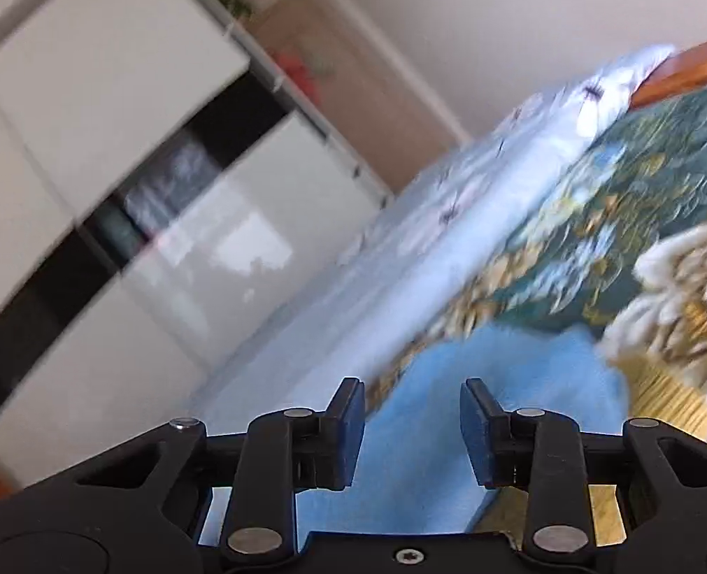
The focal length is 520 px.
Between pixel (215, 136) and pixel (369, 19), which is at greater depth?

pixel (369, 19)

how far away is pixel (379, 152) from the camera in this shot
Measure in m. Number only.

3.55

depth of pixel (267, 100)
Measure in m. Number only.

2.06

What's the range from the camera to pixel (219, 279)? Measure in m. Number only.

2.05

Checking: how far is pixel (71, 84) from my camera right now? Measure in m. Number only.

1.89

how far is it pixel (215, 136) to pixel (379, 152)
Measure in m. Number only.

1.73

